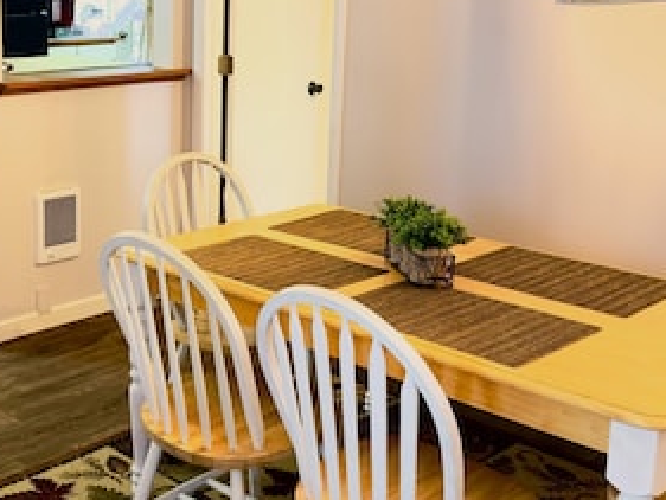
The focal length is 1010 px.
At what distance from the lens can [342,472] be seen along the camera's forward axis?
7.10ft

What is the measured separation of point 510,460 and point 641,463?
144 cm

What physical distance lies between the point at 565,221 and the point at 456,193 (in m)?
0.40

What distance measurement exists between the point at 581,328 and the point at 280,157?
8.60 ft

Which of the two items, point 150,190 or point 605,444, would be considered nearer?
point 605,444

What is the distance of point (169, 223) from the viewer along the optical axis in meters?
3.32

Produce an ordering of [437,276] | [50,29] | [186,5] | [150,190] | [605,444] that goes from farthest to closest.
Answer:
[50,29] → [186,5] → [150,190] → [437,276] → [605,444]

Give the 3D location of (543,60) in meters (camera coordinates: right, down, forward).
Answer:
(0.66, -0.60, 3.29)

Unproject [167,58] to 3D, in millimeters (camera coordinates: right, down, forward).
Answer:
(-727, -844, 4352)

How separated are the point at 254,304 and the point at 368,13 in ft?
5.23

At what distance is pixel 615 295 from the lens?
101 inches

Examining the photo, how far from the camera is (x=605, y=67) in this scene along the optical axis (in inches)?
125

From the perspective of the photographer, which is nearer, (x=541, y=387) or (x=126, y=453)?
(x=541, y=387)

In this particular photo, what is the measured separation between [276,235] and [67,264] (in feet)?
5.00

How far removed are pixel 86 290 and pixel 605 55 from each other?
2.33 meters

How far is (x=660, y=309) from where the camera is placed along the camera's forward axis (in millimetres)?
2486

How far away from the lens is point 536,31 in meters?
3.29

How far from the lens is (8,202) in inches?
152

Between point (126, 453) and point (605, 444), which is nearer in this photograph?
point (605, 444)

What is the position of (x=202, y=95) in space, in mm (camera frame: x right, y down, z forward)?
(-570, -675, 4368)

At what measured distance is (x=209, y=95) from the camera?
438cm

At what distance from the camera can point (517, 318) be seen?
2.36 meters

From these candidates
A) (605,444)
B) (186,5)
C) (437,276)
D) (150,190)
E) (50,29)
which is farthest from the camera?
(50,29)
